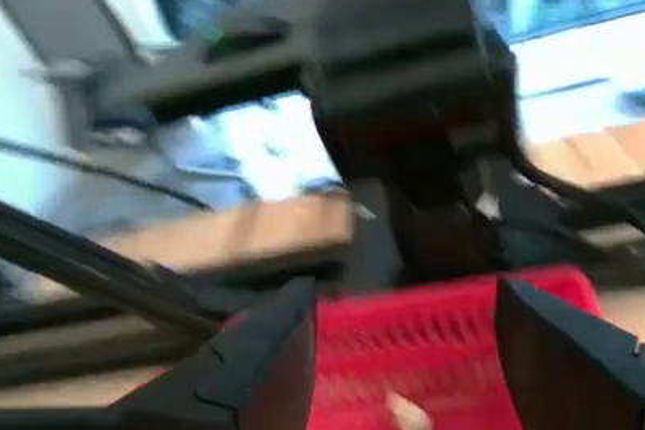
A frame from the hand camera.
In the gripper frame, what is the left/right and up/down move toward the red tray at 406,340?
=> 0.8 cm right, then 8.0 cm down
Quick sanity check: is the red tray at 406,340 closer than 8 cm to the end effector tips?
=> No
